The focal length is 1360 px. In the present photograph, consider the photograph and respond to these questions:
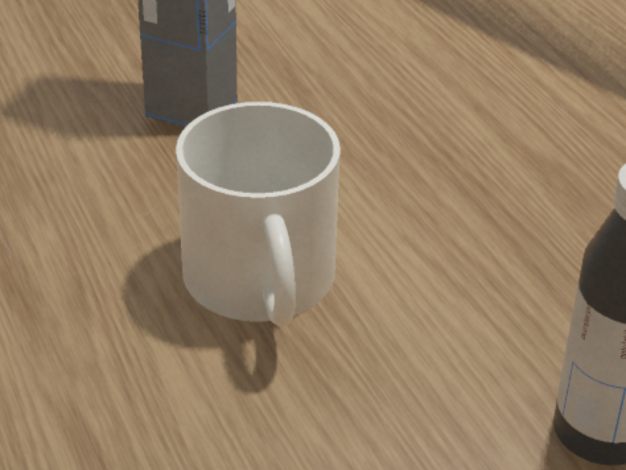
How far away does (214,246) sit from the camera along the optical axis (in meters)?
0.655

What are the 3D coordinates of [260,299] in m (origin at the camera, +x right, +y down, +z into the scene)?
(-0.026, 0.031, 0.669)

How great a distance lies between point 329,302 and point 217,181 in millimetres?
87

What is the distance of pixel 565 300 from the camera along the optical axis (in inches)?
27.39

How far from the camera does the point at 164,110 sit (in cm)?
80.5

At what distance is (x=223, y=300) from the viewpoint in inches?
26.55

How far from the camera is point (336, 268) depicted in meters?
0.711

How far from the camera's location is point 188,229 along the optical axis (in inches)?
26.19

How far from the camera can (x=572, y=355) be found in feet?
1.940

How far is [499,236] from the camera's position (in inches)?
28.90

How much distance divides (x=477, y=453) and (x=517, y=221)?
172 mm

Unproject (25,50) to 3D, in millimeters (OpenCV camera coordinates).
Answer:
(-185, -118, 871)
